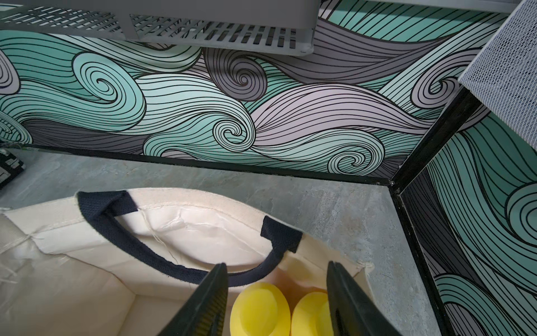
**What is the Euclidean distance from the gripper fingertips to the yellow bottle at (x=260, y=310)?**
Close to 8.1 cm.

